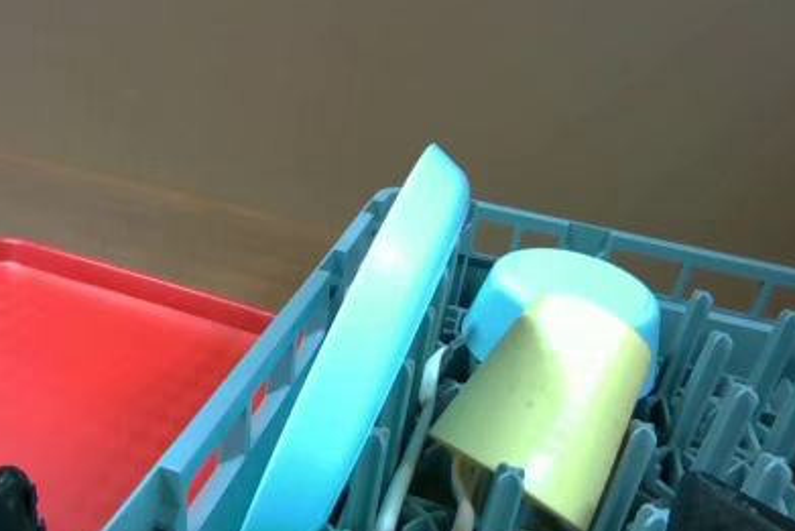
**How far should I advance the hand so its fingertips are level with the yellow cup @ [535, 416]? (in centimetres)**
Around 13.9cm forward.

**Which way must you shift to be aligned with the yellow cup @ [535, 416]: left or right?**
Right.

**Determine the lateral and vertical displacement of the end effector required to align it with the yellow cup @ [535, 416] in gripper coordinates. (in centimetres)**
It's 7.2cm right and 9.3cm down in the gripper's frame.

